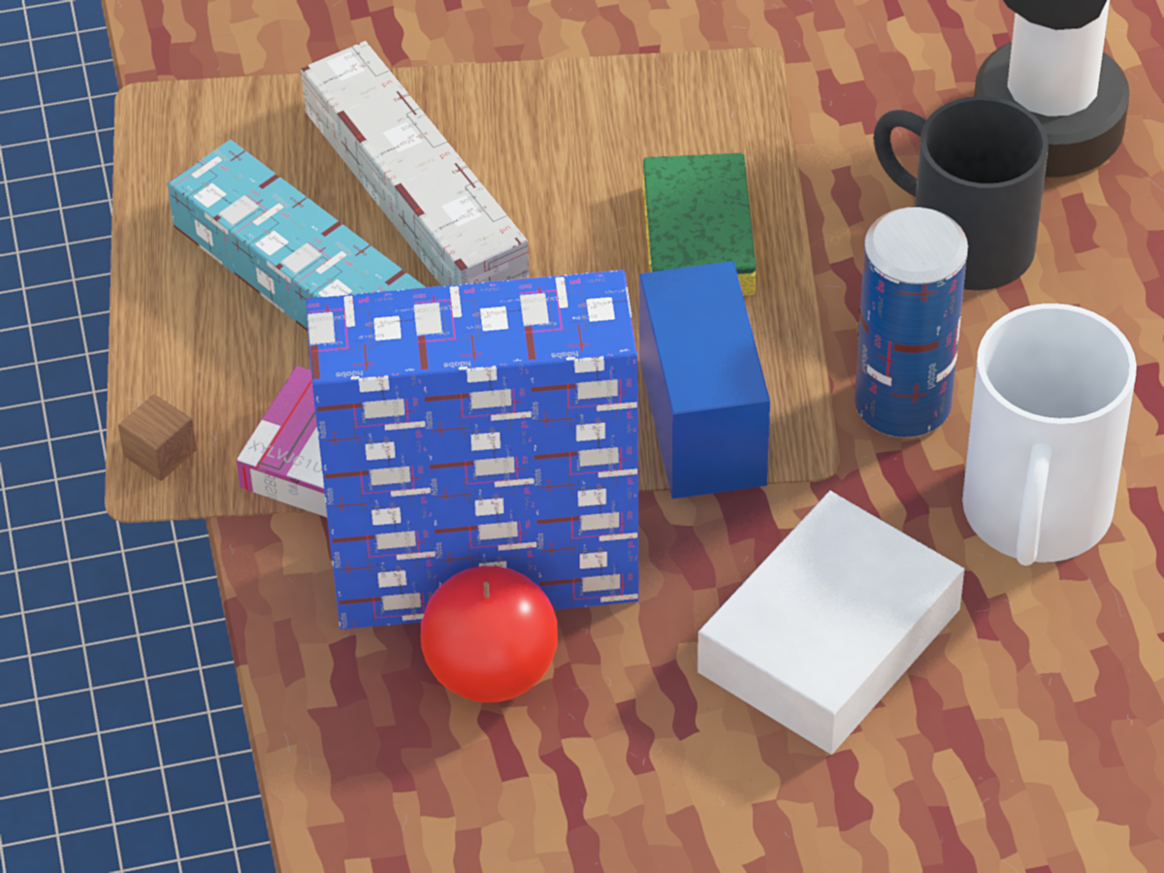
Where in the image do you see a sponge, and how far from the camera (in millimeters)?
(699, 213), 2015 millimeters

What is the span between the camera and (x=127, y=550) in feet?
9.527

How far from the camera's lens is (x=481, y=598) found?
5.901 feet

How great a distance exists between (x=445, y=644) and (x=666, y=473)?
0.623ft

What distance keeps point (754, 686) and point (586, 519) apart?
0.120 m

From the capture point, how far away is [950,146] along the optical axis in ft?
6.603

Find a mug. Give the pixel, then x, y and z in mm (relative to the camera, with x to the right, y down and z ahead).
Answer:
[1040,461], at (231, 12, 1804)

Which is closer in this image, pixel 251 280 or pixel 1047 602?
pixel 1047 602

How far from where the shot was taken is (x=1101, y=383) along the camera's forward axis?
1874 mm

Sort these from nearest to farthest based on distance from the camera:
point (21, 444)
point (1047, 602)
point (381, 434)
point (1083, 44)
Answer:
1. point (381, 434)
2. point (1047, 602)
3. point (1083, 44)
4. point (21, 444)

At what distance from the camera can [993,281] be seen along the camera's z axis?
2007 mm

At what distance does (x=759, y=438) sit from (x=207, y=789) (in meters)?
0.984

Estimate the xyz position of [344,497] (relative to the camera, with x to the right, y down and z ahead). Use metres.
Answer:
(-0.118, 0.030, 1.783)

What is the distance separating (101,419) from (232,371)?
1.035m

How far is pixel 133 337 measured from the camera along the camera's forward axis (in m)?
1.996

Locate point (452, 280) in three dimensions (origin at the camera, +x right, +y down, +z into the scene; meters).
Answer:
(-0.072, -0.087, 1.995)

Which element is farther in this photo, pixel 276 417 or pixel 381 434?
pixel 276 417

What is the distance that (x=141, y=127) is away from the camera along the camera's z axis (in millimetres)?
2100

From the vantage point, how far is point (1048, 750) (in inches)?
71.36
